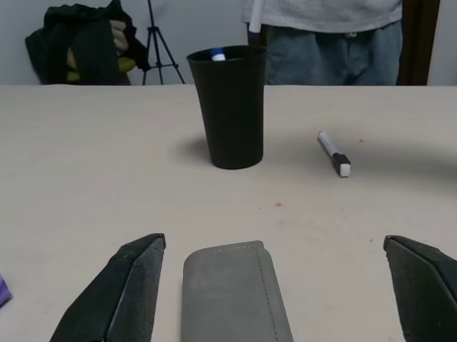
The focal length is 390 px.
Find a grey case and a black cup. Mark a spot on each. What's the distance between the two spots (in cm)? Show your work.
Grey case: at (235, 338), depth ~ 19.1 cm
Black cup: at (229, 86), depth ~ 36.4 cm
Offset in the image plane ~ 17.8 cm
Depth offset = 36.4 - 19.1 = 17.3 cm
Straight-line distance = sqrt(offset in the image plane**2 + depth offset**2) = sqrt(17.8**2 + 17.3**2) = 24.8 cm
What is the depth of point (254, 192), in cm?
37.2
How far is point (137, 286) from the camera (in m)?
0.10
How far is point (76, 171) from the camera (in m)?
0.45
